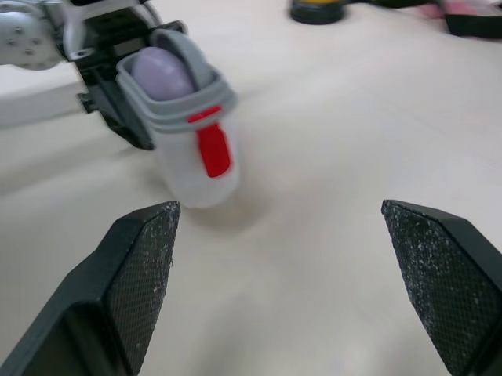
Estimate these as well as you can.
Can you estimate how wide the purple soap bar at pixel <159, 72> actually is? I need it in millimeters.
The purple soap bar at pixel <159, 72> is approximately 24 millimeters in width.

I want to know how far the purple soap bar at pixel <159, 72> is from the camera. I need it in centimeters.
Along the camera's viewing axis, the purple soap bar at pixel <159, 72> is 15.5 centimeters out.

